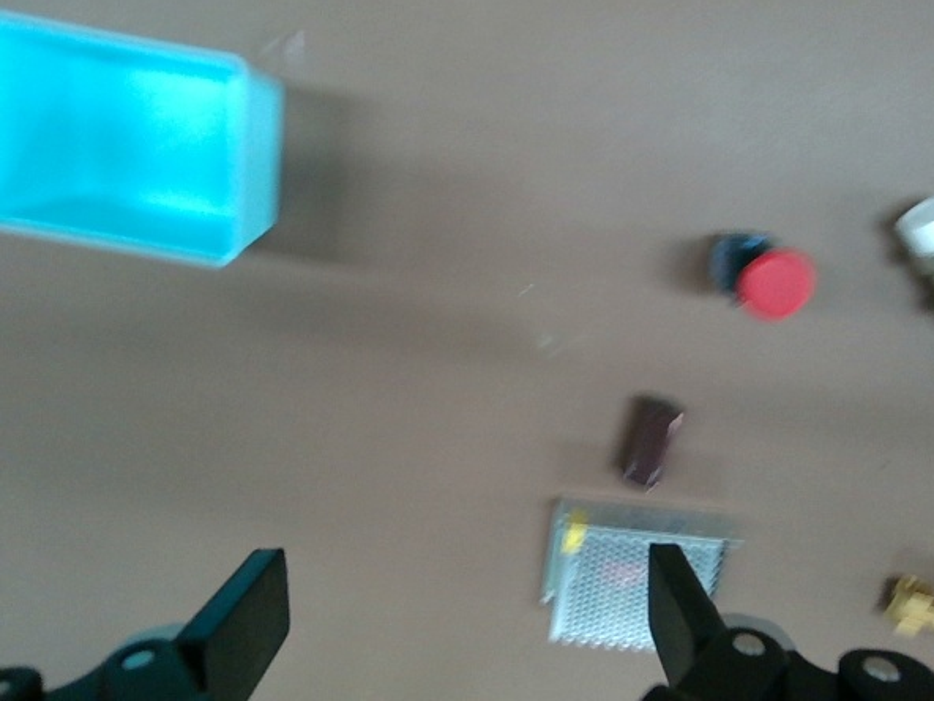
**To aim at the cyan box @ <128, 141>, where should the TCP go, across and up or down in metres?**
Left: 0.238 meters; up: 0.163 meters.

**how far ahead of the gripper tips is the cyan box @ <128, 141> along its axis
Measure in metres.**
Roughly 0.244 meters.

